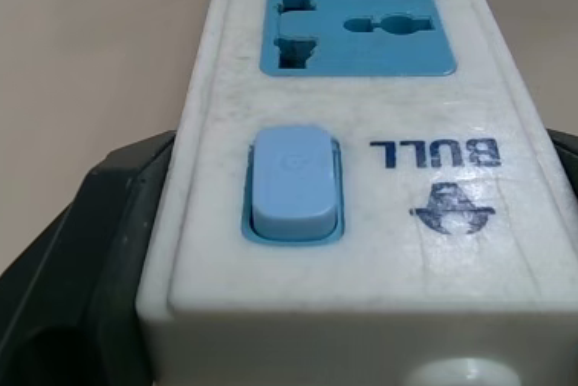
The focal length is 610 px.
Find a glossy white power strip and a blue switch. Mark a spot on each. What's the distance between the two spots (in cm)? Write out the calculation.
Glossy white power strip: at (315, 343), depth: about 6.8 cm
Blue switch: at (294, 193), depth: about 7.2 cm
Offset in the image plane: about 1.7 cm
Depth offset = 7.2 - 6.8 = 0.4 cm
Distance = sqrt(offset in the image plane^2 + depth offset^2) = sqrt(1.7^2 + 0.4^2) = 1.7 cm
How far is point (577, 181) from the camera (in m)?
0.078
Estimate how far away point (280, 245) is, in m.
0.071
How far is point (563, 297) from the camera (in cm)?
6.5
